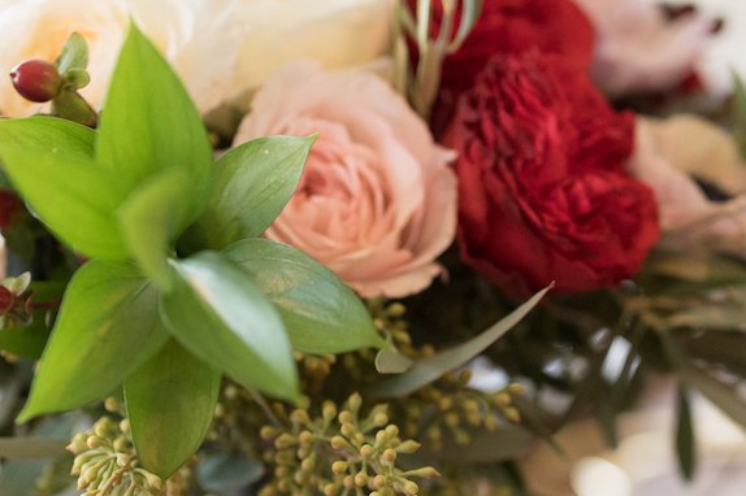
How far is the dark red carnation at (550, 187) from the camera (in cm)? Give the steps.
Opposite edges: (532, 49), (532, 293)
Physical size ≈ 8.1 cm
Size in the image = 293 - 49 = 244 px
Focal length ≈ 1800 px
Depth = focal length * physical size / size in the image = 1800 * 8.1 / 244 = 59.8 cm
